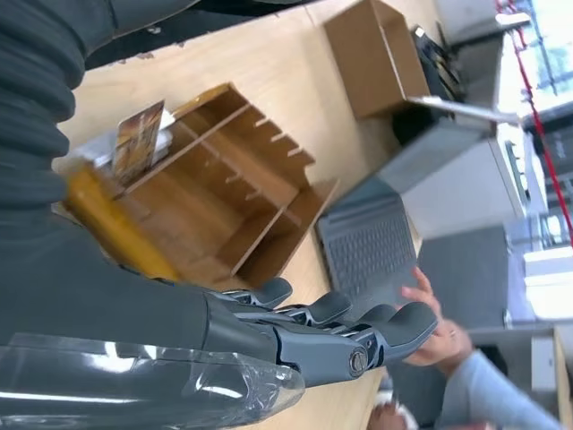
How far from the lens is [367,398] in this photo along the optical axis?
60.2 centimetres

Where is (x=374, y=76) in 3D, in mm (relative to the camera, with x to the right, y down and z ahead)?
(178, -277, 763)

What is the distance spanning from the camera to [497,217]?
785mm

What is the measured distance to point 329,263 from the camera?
23.46 inches

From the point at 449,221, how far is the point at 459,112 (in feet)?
0.834

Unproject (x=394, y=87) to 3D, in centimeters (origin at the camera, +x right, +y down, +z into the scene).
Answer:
(21.3, -25.1, 74.3)

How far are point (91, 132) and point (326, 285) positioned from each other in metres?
0.377

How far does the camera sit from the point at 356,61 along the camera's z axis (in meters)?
0.780

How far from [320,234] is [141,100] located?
1.009ft

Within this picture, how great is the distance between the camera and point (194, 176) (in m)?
0.397

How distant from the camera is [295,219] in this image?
396 mm

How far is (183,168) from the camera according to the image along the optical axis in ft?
1.294

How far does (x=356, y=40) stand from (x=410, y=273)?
19.54 inches

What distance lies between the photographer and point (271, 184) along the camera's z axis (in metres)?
0.460

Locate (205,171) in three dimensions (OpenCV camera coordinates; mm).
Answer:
(-78, -42, 388)

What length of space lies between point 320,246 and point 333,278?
53 mm

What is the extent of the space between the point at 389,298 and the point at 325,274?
188 mm

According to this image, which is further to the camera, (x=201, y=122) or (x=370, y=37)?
(x=370, y=37)

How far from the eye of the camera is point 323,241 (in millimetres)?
597
